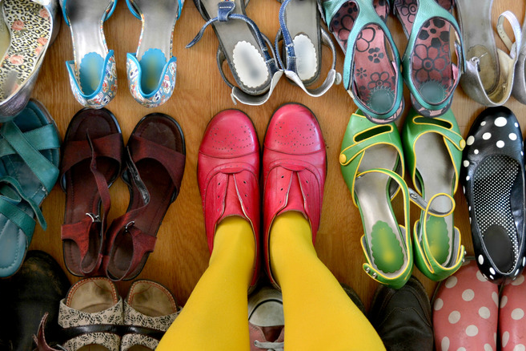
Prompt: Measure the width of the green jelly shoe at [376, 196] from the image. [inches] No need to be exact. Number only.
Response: 3

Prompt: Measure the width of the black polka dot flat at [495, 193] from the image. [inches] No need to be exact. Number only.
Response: 3

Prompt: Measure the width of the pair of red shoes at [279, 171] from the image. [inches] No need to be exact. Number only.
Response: 8

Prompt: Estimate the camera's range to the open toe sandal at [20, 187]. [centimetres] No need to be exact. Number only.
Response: 66

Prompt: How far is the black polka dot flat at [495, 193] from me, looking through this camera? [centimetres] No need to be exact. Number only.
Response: 71

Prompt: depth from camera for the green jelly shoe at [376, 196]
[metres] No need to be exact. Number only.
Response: 0.72

